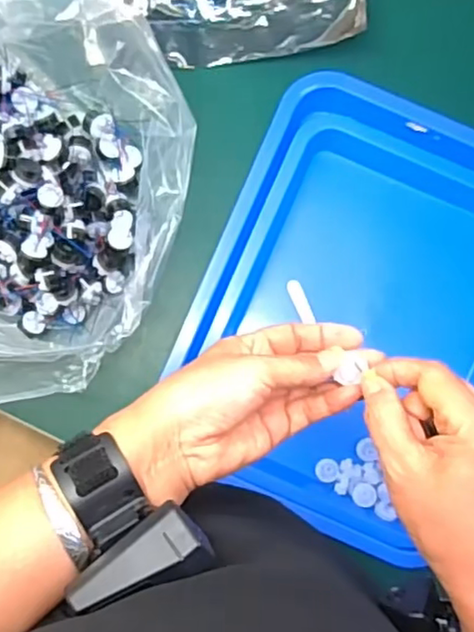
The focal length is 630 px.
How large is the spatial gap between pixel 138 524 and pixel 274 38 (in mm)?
480

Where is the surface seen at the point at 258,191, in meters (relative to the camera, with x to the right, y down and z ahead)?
(0.017, -0.110, 0.582)

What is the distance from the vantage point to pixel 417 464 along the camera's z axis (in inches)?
12.90

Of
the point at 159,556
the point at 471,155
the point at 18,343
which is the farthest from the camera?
the point at 471,155

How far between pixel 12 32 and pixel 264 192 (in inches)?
9.93

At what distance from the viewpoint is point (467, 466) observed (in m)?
0.315

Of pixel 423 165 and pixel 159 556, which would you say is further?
pixel 423 165

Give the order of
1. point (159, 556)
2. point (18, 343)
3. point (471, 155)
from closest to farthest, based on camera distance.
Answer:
point (159, 556)
point (18, 343)
point (471, 155)

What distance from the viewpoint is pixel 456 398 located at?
327mm

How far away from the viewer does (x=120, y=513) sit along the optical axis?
1.001 feet

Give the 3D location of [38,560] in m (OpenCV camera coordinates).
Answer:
(-0.096, 0.119, 0.287)

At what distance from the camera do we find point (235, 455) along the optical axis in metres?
0.346

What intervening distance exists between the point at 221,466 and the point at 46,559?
4.08 inches

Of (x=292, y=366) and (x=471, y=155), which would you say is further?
(x=471, y=155)

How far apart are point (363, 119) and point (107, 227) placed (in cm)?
25.1

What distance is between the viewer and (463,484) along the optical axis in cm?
31.7

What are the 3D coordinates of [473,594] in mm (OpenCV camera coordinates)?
(119, 143, 320)

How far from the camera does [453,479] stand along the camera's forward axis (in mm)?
318

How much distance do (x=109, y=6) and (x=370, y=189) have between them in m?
0.292

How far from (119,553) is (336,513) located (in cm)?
29.7

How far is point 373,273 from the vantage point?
61.8cm

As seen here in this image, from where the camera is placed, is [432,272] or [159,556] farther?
[432,272]

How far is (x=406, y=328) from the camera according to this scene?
615 millimetres
